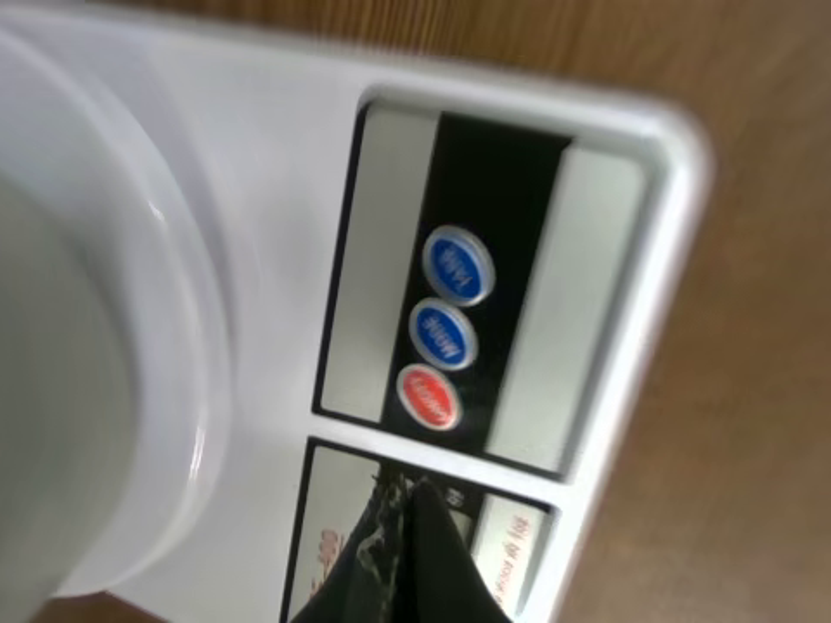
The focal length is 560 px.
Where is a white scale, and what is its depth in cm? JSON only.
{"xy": [380, 231], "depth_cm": 11.1}
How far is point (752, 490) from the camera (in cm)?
12.0
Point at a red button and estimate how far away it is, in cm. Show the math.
Location: (426, 391)
Edge pixels: (402, 371), (456, 425)
Size in the image = √((456 - 402)² + (425 - 371)²) = 76 px
Physical size ≈ 1.6 cm
Distance from the camera = focal length × physical size / size in the image = 560 × 1.6 / 76 = 11.8 cm
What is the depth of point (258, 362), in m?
0.125
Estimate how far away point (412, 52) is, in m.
0.122
